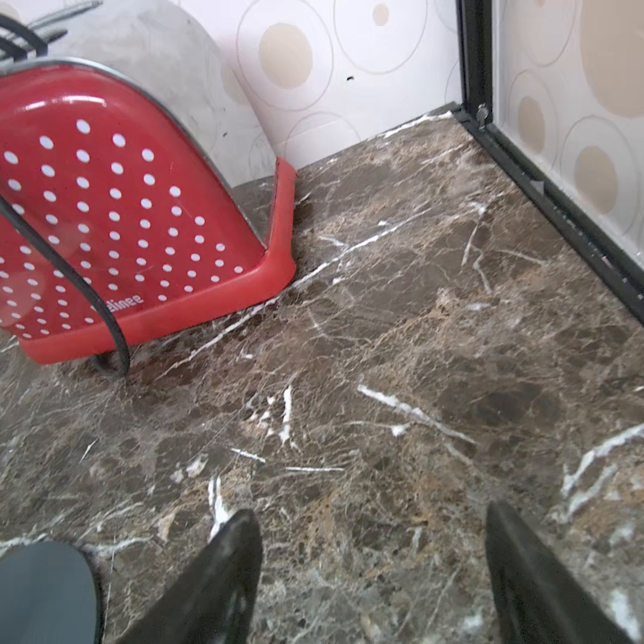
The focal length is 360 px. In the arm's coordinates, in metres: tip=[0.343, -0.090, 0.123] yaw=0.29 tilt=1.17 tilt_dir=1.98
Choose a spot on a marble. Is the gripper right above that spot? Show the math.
Marble: pixel (447, 374)
Going straight down, the gripper lands at: (434, 577)
Gap right in the image: about 0.019 m
Gap up in the image: about 0.104 m
Image right, in the arm's axes = (cos(yaw), sin(yaw)) = (cos(0.29), sin(0.29)) = (0.958, 0.286)
Image up, in the arm's axes = (-sin(yaw), cos(yaw)) = (-0.286, 0.958)
Move = gap right * image right + gap up * image up = 0.019 * (0.958, 0.286) + 0.104 * (-0.286, 0.958) = (-0.012, 0.105) m
Goal = tip + move = (0.343, -0.090) + (-0.012, 0.105) = (0.331, 0.015) m
Length of the move = sqrt((-0.012)^2 + 0.105^2) = 0.106 m
Lined up (within 0.02 m)? 0.106 >= 0.02, so no
